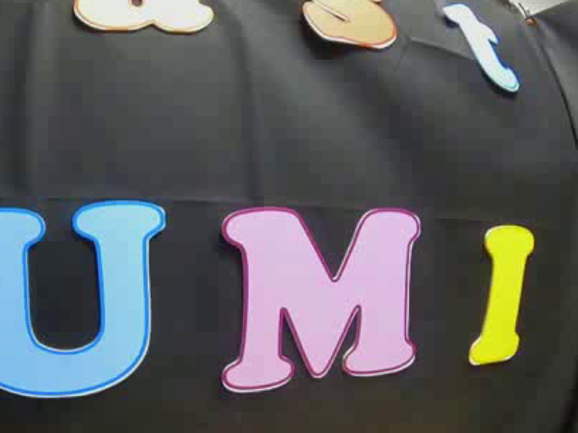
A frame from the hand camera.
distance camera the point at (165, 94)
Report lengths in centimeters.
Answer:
approx. 65.6cm
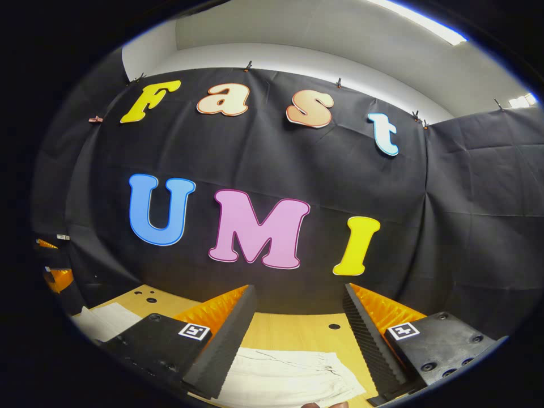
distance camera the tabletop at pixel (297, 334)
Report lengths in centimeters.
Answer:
approx. 53.2cm
